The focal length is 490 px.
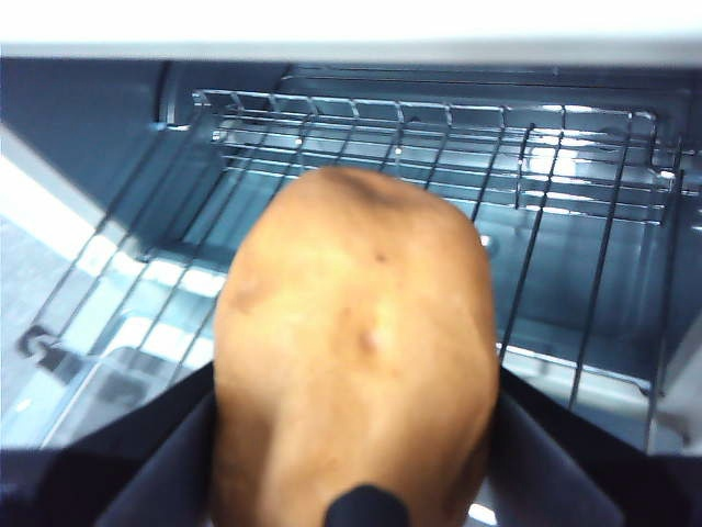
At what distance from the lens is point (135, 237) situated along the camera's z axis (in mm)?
275

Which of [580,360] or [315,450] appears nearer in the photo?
[315,450]

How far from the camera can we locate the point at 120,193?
0.264 metres

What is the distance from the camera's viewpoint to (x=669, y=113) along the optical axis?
23.5 centimetres

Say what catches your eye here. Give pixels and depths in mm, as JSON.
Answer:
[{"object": "rack", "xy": [439, 144], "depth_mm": 277}, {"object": "potato", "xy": [357, 363], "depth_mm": 81}]

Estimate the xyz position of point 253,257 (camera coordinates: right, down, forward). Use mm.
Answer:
(-20, -1, 91)

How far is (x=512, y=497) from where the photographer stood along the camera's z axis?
0.102 m

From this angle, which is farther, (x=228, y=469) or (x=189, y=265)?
(x=189, y=265)

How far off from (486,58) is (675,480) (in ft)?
0.191

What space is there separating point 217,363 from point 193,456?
0.018 m

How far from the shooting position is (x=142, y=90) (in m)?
0.265

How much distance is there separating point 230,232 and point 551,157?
179 mm

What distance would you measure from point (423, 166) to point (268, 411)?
20.7 cm

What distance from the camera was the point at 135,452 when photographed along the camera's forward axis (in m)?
0.078

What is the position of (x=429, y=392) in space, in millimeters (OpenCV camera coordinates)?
(11, 22, 82)

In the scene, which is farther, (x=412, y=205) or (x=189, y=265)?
(x=189, y=265)

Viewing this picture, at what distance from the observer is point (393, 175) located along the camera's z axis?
0.280m

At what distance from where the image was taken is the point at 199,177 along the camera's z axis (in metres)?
0.302
